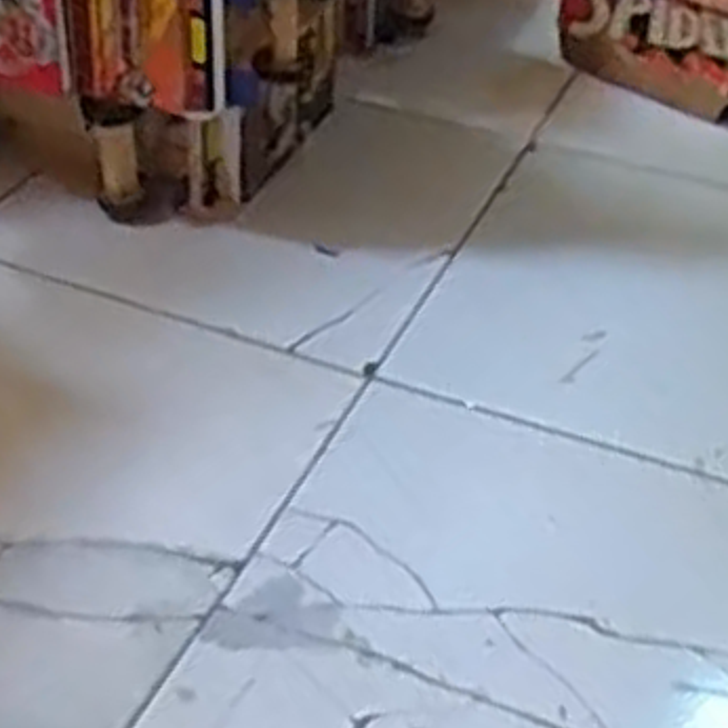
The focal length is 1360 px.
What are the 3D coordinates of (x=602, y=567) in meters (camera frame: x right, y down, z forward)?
(0.154, 0.130, 0.892)

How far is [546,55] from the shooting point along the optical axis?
139.5 cm

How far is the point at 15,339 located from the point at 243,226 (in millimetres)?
252

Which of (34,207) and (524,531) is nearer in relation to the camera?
(524,531)

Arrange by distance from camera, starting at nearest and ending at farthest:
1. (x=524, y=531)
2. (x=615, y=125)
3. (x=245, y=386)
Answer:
(x=524, y=531) → (x=245, y=386) → (x=615, y=125)

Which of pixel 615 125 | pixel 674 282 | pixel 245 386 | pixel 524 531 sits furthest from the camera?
pixel 615 125

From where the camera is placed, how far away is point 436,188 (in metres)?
1.217

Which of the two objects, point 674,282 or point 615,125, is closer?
point 674,282

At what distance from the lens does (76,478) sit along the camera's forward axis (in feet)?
3.101

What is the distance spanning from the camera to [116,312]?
3.603ft

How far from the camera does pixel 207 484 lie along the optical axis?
932 millimetres

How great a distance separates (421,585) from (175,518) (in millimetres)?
170

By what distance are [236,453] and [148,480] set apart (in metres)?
0.065

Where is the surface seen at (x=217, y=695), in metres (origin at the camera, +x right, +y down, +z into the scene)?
(-0.086, 0.194, 0.806)

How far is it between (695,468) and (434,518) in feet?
0.640

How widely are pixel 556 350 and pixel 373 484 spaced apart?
0.201 meters

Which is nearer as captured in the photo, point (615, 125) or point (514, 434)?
point (514, 434)

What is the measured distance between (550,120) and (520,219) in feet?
0.560

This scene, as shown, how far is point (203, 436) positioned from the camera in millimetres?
979

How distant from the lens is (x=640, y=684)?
82.1cm

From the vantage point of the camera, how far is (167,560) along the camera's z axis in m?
0.885

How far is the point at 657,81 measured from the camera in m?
1.330

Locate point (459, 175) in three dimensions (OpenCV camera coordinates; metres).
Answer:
(0.087, -0.171, 1.233)
